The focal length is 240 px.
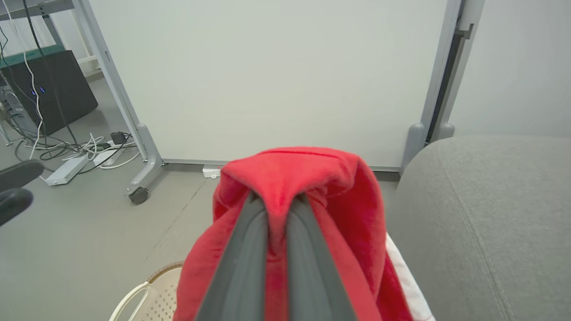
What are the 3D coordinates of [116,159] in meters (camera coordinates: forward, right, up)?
(1.141, -0.866, 0.006)

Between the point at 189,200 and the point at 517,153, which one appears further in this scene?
the point at 189,200

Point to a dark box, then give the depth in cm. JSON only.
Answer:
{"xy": [56, 90], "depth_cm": 148.7}

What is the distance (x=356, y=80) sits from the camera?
0.644 m

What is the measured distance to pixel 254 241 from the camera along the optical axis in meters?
0.064

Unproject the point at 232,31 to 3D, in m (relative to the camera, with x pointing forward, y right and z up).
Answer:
(0.620, -0.148, 0.356)

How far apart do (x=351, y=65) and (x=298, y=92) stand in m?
0.163

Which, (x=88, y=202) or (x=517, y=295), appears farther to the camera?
(x=88, y=202)

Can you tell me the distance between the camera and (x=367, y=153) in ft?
2.539

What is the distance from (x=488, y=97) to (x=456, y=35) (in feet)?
0.638

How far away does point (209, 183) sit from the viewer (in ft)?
3.011

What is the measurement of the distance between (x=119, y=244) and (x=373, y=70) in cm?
91.8

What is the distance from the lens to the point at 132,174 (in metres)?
1.019

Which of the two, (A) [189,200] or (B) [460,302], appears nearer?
(B) [460,302]

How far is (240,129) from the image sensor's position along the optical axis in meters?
0.805

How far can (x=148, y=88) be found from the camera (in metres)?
0.770

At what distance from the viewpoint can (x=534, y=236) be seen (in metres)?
0.235

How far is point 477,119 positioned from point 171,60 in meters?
0.923
